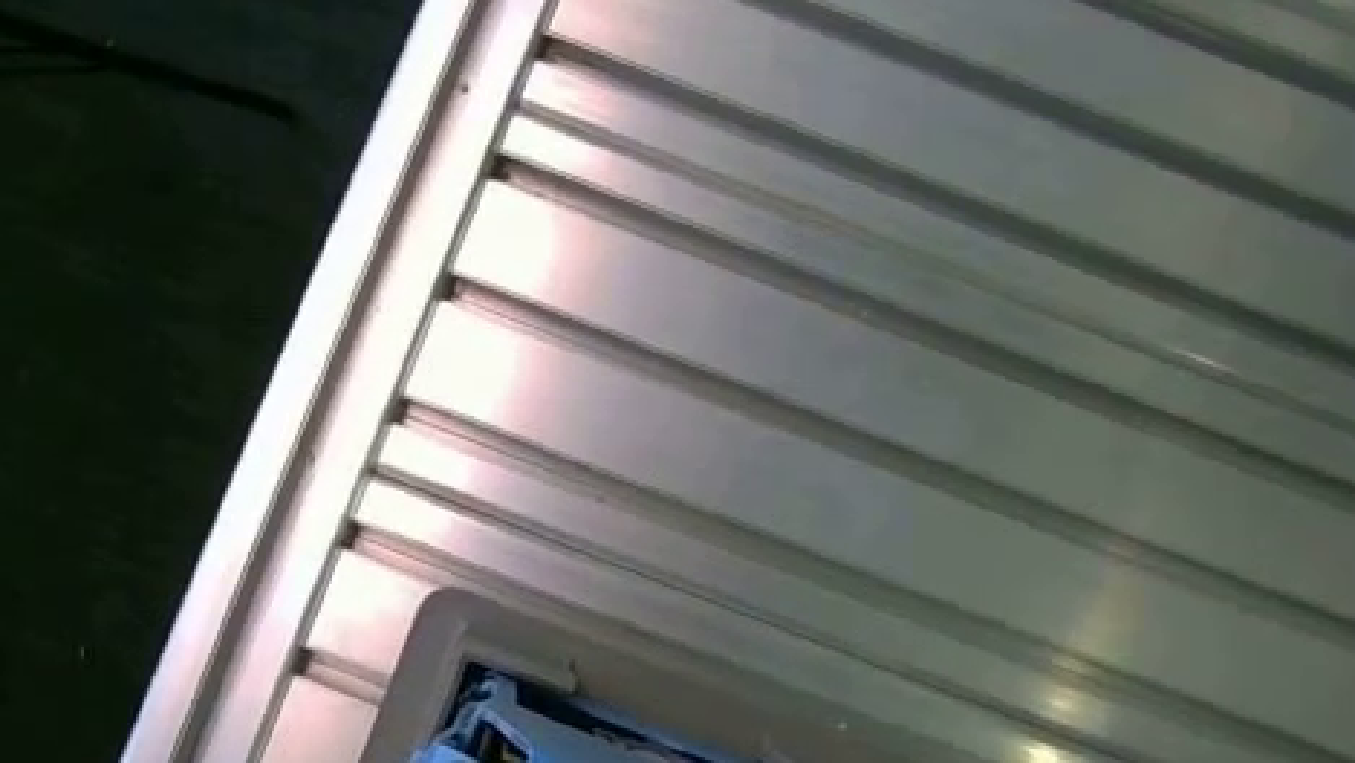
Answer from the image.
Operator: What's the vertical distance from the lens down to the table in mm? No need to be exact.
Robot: 339
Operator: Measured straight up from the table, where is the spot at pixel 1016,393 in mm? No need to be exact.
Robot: 0
